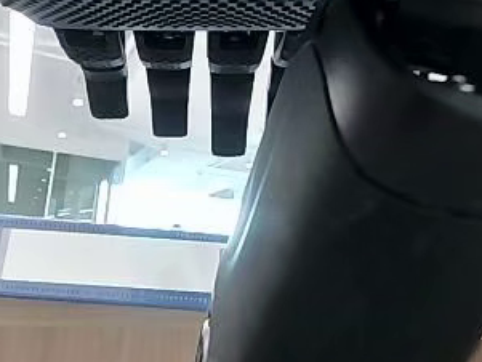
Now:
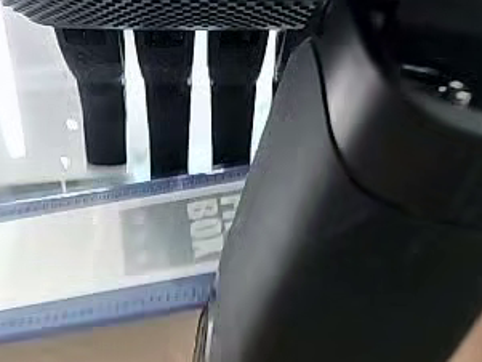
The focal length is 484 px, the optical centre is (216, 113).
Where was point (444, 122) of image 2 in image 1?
on the gripper
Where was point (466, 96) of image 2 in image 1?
on the gripper
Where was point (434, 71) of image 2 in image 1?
on the gripper
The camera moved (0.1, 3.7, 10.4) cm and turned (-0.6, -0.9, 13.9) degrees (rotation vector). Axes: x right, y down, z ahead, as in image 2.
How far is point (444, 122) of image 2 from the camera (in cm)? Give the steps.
Same point in image 1: it moves with the camera, so can't triangulate
Depth by eye ≈ 5.4 cm
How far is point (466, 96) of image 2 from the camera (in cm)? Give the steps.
Same point in image 1: it moves with the camera, so can't triangulate
Depth by eye ≈ 5.7 cm
